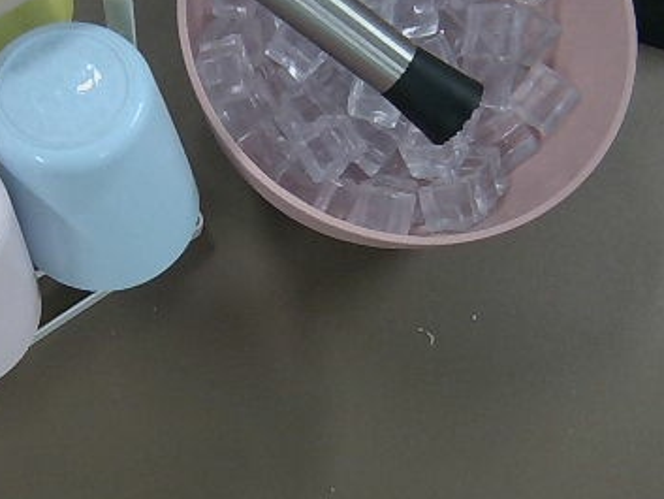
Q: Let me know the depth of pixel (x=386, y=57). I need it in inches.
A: about 14.8 inches
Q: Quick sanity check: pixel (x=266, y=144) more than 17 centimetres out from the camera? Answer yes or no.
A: yes
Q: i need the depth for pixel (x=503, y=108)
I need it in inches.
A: about 17.0 inches
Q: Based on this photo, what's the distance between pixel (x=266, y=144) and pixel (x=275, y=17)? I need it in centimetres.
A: about 5.7 centimetres
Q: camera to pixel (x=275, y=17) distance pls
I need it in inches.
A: about 16.1 inches
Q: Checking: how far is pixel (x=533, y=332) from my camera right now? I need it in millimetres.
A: about 463 millimetres
